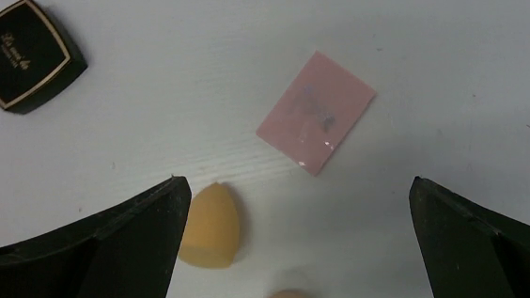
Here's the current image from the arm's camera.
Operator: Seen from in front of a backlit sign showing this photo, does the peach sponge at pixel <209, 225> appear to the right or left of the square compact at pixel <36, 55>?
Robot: Right.
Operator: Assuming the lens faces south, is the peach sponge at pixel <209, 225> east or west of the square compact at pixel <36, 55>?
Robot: West.
